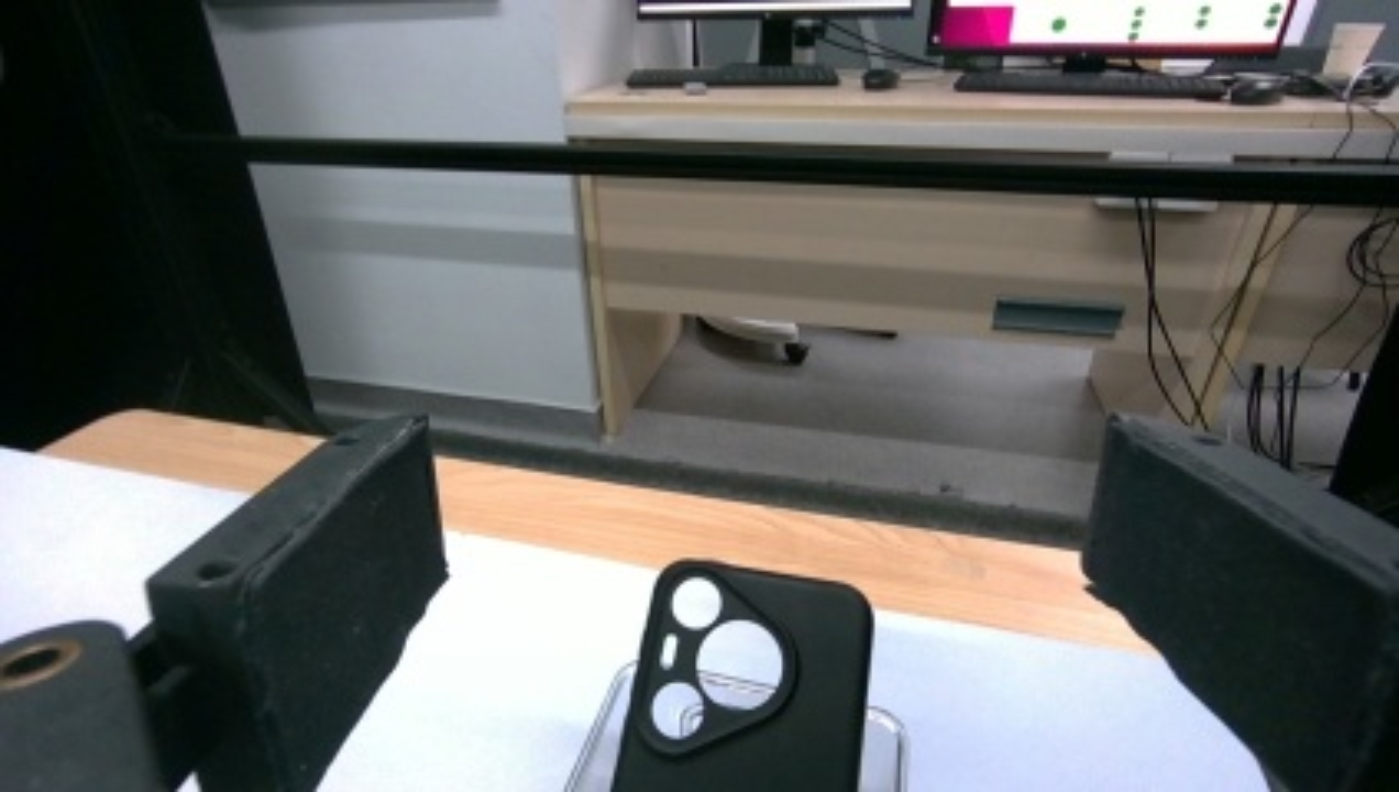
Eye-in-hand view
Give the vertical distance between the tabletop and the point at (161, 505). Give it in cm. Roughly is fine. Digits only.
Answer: 0
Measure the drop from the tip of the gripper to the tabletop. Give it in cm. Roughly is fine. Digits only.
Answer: 23
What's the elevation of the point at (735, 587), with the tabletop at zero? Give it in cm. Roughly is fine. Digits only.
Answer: 10
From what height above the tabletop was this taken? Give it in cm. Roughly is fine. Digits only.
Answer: 30
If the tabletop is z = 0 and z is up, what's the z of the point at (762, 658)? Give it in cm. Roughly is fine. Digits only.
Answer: 9
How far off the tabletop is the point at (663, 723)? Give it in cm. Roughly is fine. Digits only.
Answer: 8
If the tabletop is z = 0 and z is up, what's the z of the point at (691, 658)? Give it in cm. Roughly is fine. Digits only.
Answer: 9
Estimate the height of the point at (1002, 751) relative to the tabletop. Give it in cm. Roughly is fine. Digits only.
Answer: 0
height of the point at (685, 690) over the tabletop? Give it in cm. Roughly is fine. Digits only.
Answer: 9
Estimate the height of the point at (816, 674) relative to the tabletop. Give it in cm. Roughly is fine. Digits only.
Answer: 9
